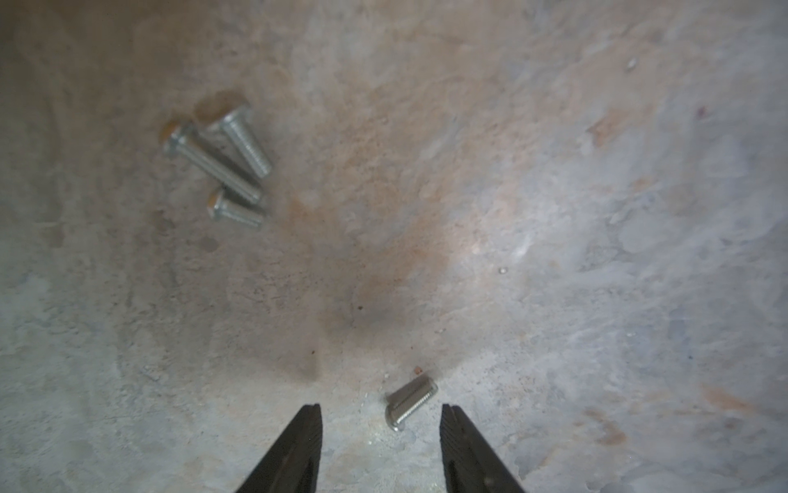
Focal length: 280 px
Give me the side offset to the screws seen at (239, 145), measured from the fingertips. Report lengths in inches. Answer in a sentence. Taken left-right from the claw, the screws seen at (239, 145) are located 1.4 in left.
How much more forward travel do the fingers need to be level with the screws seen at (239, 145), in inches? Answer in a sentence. Along the tool axis, the screws seen at (239, 145) sit beyond the tool tip by 0.3 in.
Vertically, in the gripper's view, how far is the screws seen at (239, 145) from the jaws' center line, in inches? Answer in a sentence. Viewed through the wrist-mounted camera, the screws seen at (239, 145) are displaced vertically from the gripper's boresight by 3.2 in up.
